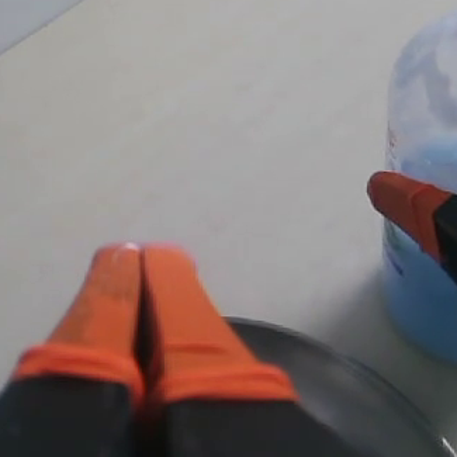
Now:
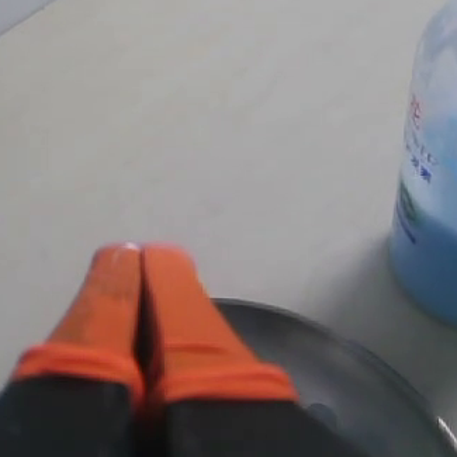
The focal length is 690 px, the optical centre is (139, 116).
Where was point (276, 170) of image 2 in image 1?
[271, 193]
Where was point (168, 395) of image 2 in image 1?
on the gripper
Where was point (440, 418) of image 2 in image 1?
[443, 437]
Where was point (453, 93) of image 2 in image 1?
[427, 119]
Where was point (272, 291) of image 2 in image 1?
[271, 314]
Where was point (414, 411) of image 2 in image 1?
[413, 430]
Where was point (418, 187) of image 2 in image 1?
hidden
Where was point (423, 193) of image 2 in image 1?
hidden
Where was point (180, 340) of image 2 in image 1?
on the gripper
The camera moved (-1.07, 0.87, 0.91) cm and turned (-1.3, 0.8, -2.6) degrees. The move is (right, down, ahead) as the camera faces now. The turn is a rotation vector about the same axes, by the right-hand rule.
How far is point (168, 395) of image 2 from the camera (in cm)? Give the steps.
In image 1: it moves with the camera, so can't triangulate
Depth ≈ 7.9 cm
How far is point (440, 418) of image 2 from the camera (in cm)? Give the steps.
In image 1: (443, 437)
Lens distortion: too large to triangulate
Depth ≈ 35.0 cm
